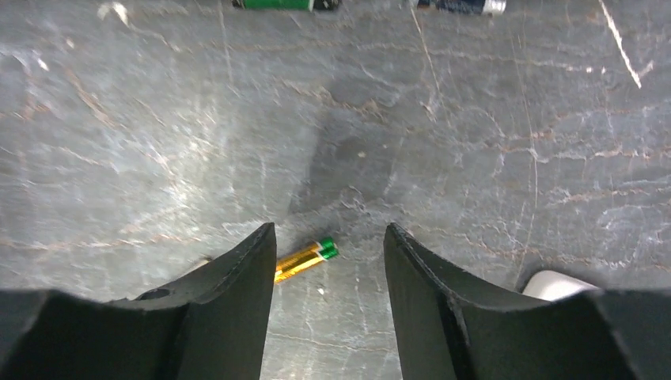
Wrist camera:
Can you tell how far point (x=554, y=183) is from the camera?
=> about 17.3 cm
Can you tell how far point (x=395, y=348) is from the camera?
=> about 19.3 cm
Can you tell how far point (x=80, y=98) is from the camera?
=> about 15.3 cm
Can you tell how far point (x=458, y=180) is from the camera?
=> about 17.0 cm
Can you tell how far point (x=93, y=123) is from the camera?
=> about 15.6 cm
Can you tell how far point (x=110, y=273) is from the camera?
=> about 17.4 cm
